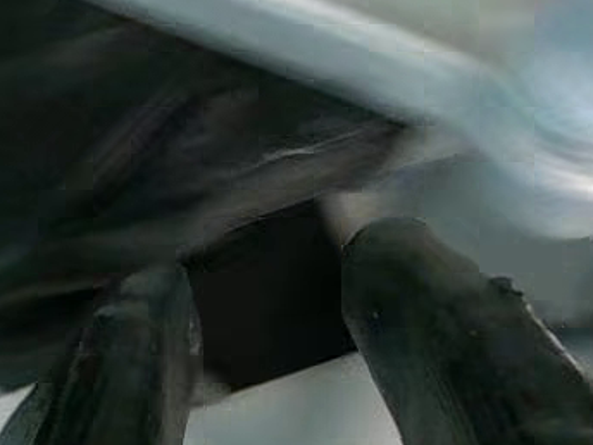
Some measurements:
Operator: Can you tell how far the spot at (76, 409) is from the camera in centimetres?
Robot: ~6.4 cm.
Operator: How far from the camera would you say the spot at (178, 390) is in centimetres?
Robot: ~6.9 cm.
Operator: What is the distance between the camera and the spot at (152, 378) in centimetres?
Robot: ~6.7 cm.
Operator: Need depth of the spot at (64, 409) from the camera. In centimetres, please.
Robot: ~6.4 cm.
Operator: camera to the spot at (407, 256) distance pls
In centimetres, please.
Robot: ~6.9 cm.
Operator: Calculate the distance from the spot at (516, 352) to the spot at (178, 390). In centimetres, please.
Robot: ~3.3 cm.
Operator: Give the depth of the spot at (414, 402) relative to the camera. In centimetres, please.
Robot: ~7.3 cm.
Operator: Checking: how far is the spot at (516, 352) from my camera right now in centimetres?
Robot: ~7.2 cm.
